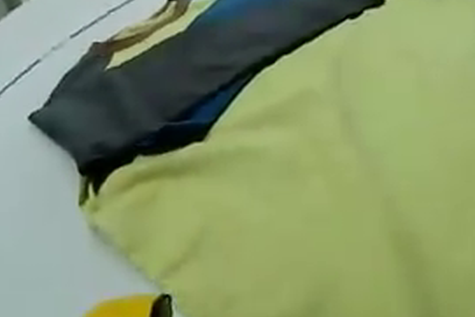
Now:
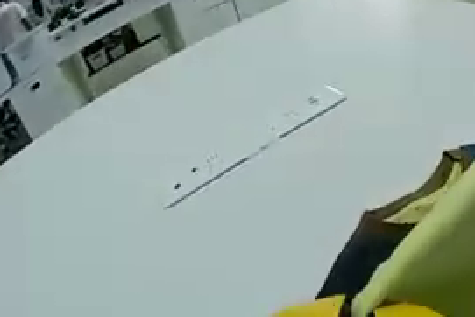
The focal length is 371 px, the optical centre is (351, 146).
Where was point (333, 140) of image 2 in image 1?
[114, 26]
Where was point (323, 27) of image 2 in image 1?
out of view
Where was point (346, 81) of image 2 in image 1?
out of view
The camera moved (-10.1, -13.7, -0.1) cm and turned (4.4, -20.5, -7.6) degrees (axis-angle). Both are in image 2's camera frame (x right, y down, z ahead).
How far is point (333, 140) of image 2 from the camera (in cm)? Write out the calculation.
Same point in image 1: (114, 26)
Lens distortion: too large to triangulate
Estimated depth ≈ 45.6 cm
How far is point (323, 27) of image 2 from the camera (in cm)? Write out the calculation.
Same point in image 1: out of view, so can't triangulate
Estimated depth ≈ 80.2 cm
